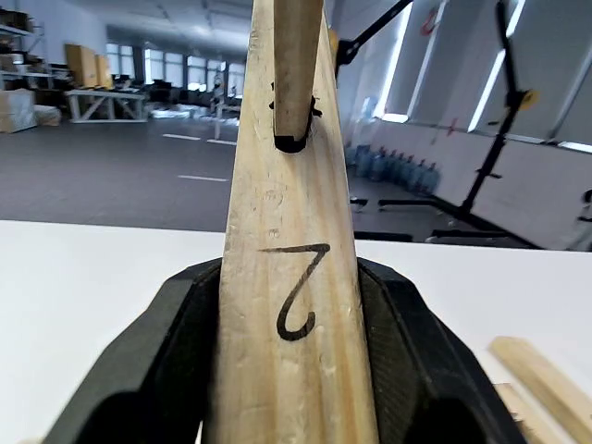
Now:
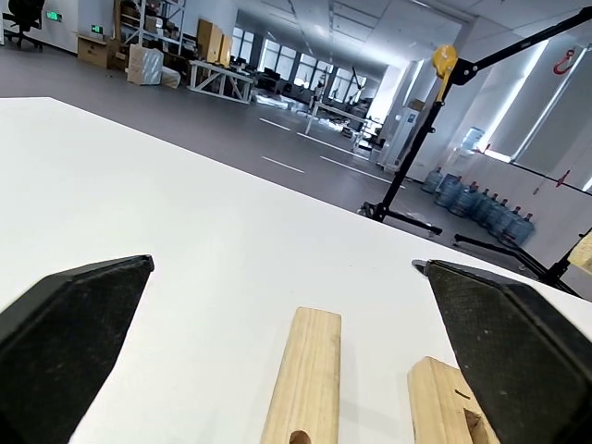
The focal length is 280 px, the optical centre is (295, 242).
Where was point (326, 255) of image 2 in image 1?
hidden
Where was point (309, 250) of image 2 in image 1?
hidden
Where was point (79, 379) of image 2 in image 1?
on the gripper
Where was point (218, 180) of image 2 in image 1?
[135, 252]
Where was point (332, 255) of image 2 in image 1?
hidden
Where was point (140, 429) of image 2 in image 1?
out of view
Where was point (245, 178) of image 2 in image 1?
[165, 238]
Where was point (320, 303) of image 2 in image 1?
hidden
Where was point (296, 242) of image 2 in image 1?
hidden
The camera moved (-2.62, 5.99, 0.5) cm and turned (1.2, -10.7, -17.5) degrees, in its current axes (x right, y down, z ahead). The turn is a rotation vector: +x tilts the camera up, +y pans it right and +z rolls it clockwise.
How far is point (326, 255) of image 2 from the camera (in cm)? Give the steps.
Match in image 1: hidden, so can't triangulate
Estimated depth ≈ 34.0 cm
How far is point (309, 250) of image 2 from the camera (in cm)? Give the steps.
Match in image 1: hidden, so can't triangulate
Estimated depth ≈ 33.8 cm
